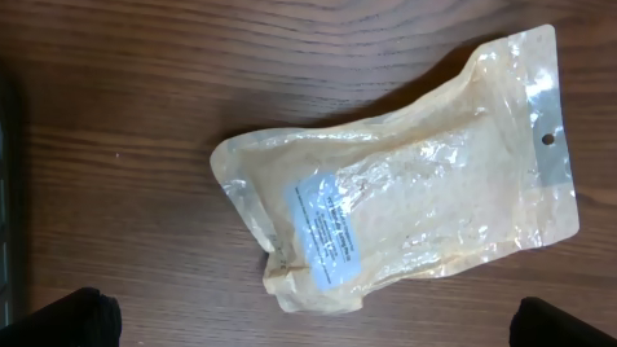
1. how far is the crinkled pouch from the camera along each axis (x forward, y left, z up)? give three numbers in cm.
(26.8, -6.4, -1.7)
